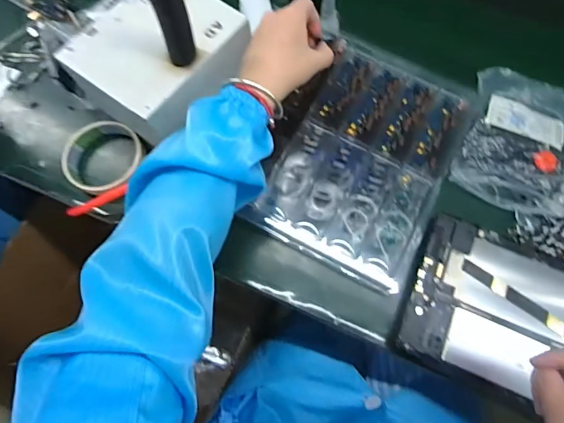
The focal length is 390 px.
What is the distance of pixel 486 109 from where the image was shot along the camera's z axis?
0.44 m

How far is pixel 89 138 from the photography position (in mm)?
483

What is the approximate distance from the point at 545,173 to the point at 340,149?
0.25 m

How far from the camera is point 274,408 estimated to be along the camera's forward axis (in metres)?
0.49

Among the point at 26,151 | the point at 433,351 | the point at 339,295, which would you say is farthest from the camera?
the point at 26,151

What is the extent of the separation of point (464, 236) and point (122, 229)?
0.33 meters

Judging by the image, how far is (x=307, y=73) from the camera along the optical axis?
0.38 meters

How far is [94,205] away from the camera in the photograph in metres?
0.45

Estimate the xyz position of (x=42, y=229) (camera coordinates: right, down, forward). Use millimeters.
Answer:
(-390, 27, 674)

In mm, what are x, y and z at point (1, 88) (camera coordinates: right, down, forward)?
(-356, -158, 518)

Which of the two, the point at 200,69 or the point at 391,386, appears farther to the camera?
the point at 391,386

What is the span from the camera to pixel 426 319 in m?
0.38

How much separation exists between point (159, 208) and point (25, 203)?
0.47 m

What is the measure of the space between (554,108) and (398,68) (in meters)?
0.20

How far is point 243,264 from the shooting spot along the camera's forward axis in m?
0.43

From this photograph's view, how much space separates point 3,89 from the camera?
517 mm

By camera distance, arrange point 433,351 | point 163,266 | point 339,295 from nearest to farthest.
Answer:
point 163,266 → point 433,351 → point 339,295

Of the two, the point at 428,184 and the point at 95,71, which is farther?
the point at 428,184

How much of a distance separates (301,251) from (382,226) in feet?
0.30

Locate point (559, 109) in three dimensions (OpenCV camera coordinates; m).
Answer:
(0.352, -0.129, 0.455)

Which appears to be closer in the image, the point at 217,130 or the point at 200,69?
the point at 217,130

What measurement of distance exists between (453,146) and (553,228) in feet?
0.48

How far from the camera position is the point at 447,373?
0.37m
